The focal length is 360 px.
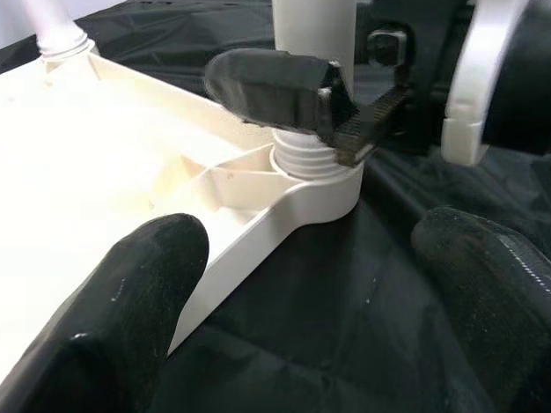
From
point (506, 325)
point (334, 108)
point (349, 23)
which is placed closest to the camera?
point (506, 325)

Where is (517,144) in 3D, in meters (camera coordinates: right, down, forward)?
(0.072, -0.018, 0.105)

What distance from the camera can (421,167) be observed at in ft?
0.743

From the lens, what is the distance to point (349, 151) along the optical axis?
110 mm

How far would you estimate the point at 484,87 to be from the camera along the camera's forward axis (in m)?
0.095

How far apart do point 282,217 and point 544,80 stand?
0.122 metres

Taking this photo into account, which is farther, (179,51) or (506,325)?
(179,51)

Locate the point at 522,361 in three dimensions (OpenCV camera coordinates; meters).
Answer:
(0.042, 0.026, 0.060)

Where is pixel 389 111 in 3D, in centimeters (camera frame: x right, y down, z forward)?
(3.5, -2.9, 11.0)

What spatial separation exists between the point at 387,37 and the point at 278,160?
0.093 metres

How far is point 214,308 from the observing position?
0.570 feet

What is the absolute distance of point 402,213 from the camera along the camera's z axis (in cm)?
20.1

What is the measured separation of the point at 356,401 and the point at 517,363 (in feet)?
0.302

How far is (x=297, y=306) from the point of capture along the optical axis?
0.557ft

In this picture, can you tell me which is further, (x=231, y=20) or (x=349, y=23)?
(x=231, y=20)

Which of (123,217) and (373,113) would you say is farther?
(123,217)

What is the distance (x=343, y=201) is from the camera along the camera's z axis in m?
0.196

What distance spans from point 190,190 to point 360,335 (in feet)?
0.365

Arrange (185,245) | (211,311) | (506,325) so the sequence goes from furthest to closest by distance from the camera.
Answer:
(211,311) > (185,245) > (506,325)

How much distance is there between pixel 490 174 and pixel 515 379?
0.605 ft

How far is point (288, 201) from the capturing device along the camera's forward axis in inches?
7.28

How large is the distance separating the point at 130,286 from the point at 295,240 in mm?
140

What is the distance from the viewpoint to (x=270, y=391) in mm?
147
